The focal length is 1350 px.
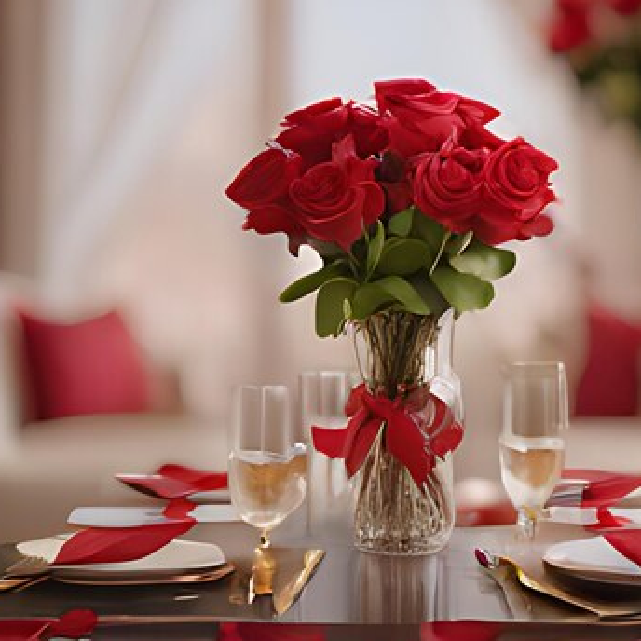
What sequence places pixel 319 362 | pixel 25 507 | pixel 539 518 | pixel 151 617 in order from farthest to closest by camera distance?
pixel 319 362
pixel 25 507
pixel 539 518
pixel 151 617

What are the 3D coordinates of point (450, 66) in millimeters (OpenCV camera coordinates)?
(510, -1001, 5245)

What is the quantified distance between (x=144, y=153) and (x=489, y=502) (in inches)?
136

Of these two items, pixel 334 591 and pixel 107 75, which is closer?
pixel 334 591

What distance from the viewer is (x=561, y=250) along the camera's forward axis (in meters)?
4.94

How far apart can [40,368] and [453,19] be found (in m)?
2.52

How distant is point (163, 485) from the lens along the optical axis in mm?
1808

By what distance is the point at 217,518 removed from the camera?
1.67 m

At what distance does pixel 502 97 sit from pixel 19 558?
408cm

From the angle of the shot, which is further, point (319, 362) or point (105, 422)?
point (319, 362)

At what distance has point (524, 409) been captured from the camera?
5.01 ft

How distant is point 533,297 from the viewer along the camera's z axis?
17.0ft

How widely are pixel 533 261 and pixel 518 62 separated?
796mm

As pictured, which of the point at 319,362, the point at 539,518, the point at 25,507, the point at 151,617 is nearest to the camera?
the point at 151,617

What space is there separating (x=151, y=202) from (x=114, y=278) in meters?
0.33

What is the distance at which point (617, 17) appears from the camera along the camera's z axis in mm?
4336

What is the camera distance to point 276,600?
1.30m

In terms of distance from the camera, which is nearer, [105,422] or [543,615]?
[543,615]

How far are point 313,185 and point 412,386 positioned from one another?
0.27 metres

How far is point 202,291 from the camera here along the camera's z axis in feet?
17.3

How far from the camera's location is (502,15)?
207 inches

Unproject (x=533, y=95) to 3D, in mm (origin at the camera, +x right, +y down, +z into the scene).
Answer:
(840, -883, 5241)

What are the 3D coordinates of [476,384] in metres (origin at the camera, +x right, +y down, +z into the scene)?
(0.44, 0.18, 3.79)
